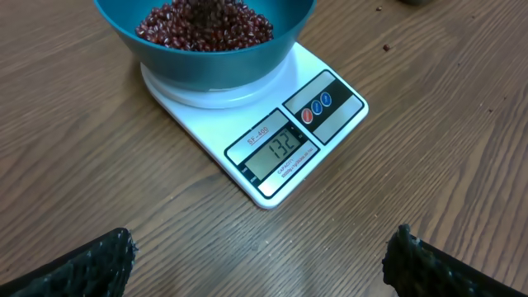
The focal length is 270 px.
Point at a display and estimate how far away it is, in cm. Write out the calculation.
Location: (281, 145)
Edge pixels: (264, 144), (280, 162)
Size in the image = sqrt((280 - 264)^2 + (162 - 144)^2) = 24 px
Physical size ≈ 2.1 cm
Depth = focal length * physical size / size in the image = 270 * 2.1 / 24 = 23.6 cm
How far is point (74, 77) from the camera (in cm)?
27.2
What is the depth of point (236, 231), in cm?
21.8
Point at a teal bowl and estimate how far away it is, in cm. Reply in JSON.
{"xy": [202, 71], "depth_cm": 18.3}
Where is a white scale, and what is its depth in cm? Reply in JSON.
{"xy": [270, 124], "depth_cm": 24.0}
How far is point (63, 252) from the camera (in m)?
0.200
